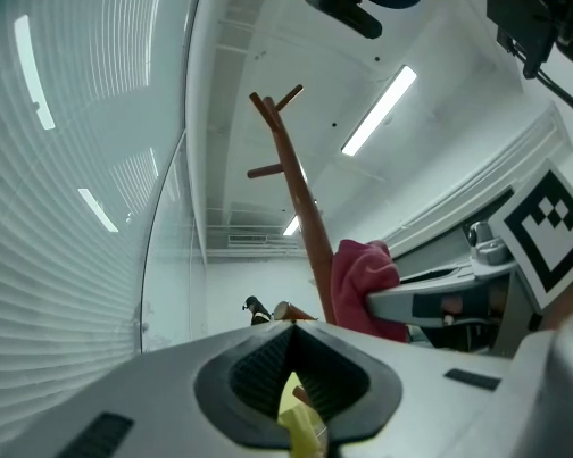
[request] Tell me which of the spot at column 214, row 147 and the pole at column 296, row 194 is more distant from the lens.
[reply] the spot at column 214, row 147
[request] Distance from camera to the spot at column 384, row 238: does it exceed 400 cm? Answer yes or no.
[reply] no
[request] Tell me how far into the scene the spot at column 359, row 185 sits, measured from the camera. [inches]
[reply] 125.5 in
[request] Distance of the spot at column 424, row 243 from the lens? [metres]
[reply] 2.785 m
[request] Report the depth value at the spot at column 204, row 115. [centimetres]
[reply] 152.1 cm
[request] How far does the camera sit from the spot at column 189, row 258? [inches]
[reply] 63.4 in
